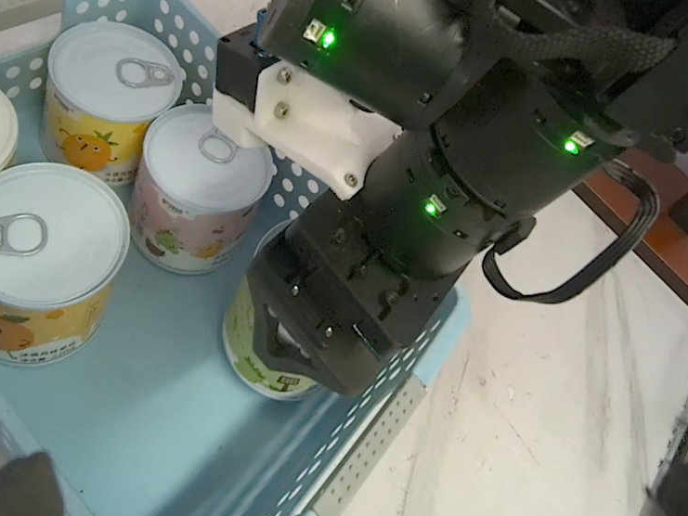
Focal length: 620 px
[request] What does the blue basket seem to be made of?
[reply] Plastic
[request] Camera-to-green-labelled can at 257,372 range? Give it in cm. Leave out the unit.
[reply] 36.1
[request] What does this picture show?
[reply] A black robot arm is reaching into a light blue basket that holds several cans with colourful labels.
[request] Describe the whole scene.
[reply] A light blue basket with holes in its sides sits on a pale surface and holds cans with yellow, orange, pink and green labels, some with visible pull tabs. A black robot arm with small green lights and a white bracket reaches in from the top right, with its end over the green-labelled can. Dark objects also show at the bottom corners of the view.
